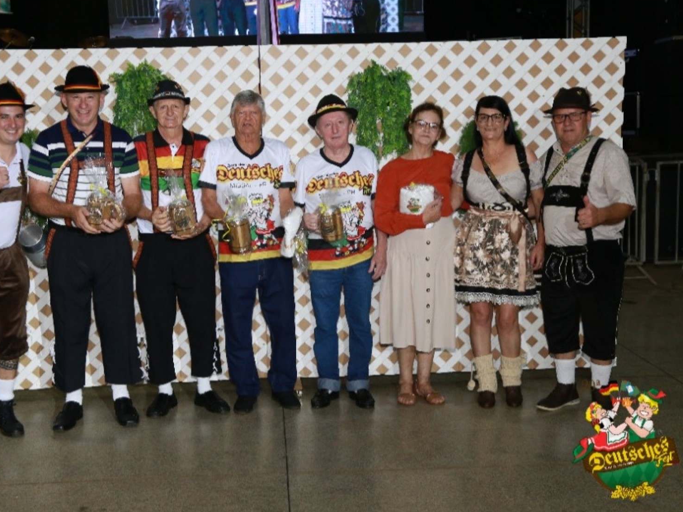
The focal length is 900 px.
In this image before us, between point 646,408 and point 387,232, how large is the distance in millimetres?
2164

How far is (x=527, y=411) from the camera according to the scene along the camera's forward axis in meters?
5.58

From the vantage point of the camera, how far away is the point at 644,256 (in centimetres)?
1021

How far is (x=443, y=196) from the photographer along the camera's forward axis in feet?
18.2

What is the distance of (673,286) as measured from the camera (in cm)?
1001

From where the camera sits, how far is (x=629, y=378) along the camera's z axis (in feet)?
21.1

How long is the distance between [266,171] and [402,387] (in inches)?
64.1

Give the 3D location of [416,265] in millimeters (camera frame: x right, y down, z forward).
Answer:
(462, 59, 5554)

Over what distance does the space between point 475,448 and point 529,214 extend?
1.55m

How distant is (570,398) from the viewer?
5.65m

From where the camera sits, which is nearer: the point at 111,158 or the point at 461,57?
the point at 111,158

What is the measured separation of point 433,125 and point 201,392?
2.21m

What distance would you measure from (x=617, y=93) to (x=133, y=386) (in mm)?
3877

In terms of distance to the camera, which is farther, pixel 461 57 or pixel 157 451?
pixel 461 57

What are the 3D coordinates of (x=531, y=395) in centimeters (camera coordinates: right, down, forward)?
(124, 91, 593)

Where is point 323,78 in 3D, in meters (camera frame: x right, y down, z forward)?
(-0.12, -1.18, 5.96)

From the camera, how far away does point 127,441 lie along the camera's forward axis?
5046mm

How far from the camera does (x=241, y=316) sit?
5524 millimetres

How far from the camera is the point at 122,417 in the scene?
5.34 meters

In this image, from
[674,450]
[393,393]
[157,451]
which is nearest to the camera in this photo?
[674,450]

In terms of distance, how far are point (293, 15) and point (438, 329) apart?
32.9 feet

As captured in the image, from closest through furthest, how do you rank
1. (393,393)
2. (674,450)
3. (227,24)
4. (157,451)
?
1. (674,450)
2. (157,451)
3. (393,393)
4. (227,24)
